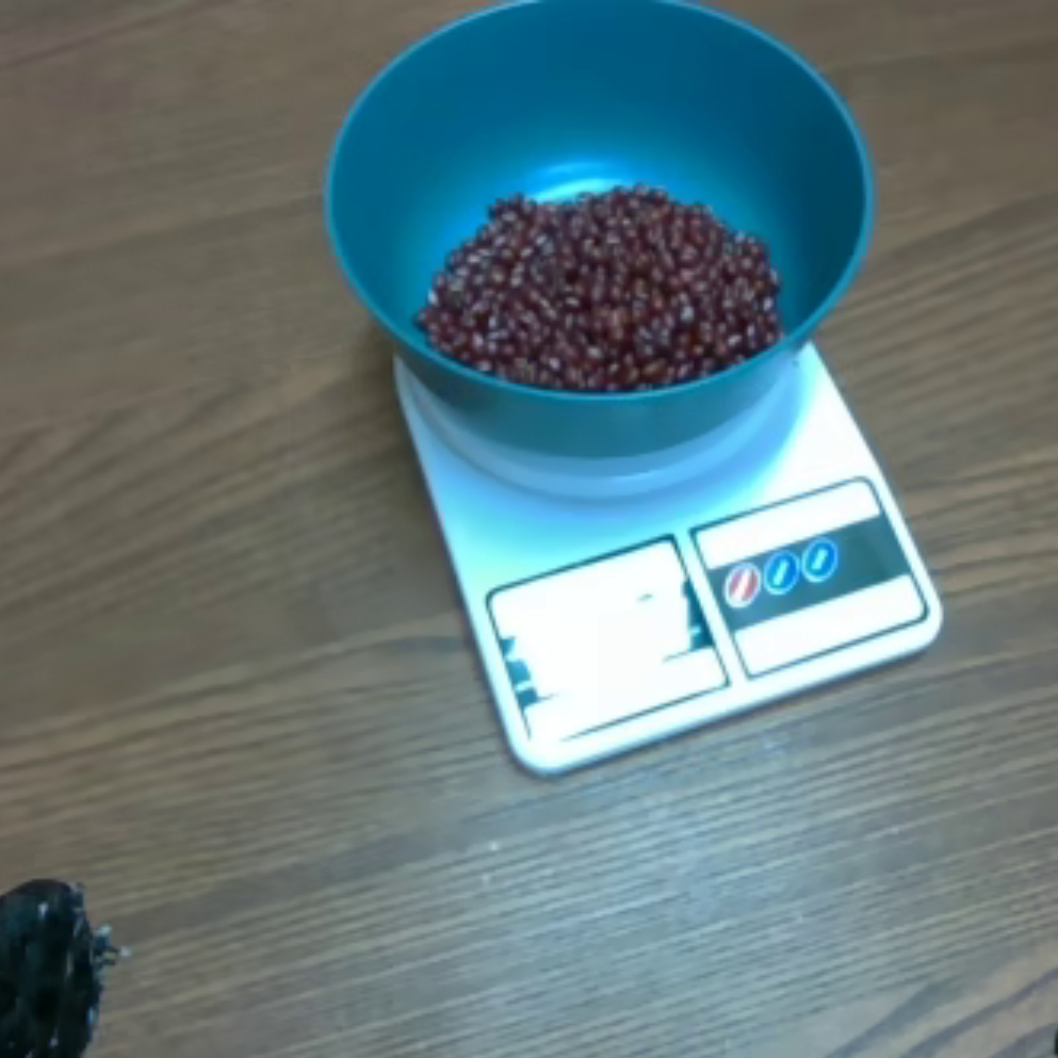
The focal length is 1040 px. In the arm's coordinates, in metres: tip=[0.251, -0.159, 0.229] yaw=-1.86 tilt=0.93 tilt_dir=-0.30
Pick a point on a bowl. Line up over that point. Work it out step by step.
Bowl: pixel (567, 97)
Where the gripper would land: (579, 1054)
Offset right in the image ≈ -0.012 m
Offset up in the image ≈ 0.313 m
Image right, in the arm's axes = (cos(yaw), sin(yaw)) = (cos(-1.86), sin(-1.86)) = (-0.285, -0.958)
Image up, in the arm's axes = (-sin(yaw), cos(yaw)) = (0.958, -0.285)
Move = offset right × image right + offset up × image up = -0.012 × (-0.285, -0.958) + 0.313 × (0.958, -0.285) = (0.303, -0.078) m
Target = tip + move = (0.251, -0.159) + (0.303, -0.078) = (0.554, -0.237) m
Length of the move = √(0.303² + (-0.078)²) = 0.313 m
Lined up already (within 0.02 m)? 0.313 ≥ 0.02, so no
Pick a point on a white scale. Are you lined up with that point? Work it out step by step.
White scale: pixel (695, 576)
Where the gripper would land: (579, 1054)
Offset right in the image ≈ 0.035 m
Offset up in the image ≈ 0.147 m
Image right, in the arm's axes = (cos(yaw), sin(yaw)) = (cos(-1.86), sin(-1.86)) = (-0.285, -0.958)
Image up, in the arm's axes = (-sin(yaw), cos(yaw)) = (0.958, -0.285)
Move = offset right × image right + offset up × image up = 0.035 × (-0.285, -0.958) + 0.147 × (0.958, -0.285) = (0.131, -0.075) m
Target = tip + move = (0.251, -0.159) + (0.131, -0.075) = (0.382, -0.234) m
Length of the move = √(0.131² + (-0.075)²) = 0.151 m
Lined up (within 0.02 m)? 0.151 ≥ 0.02, so no
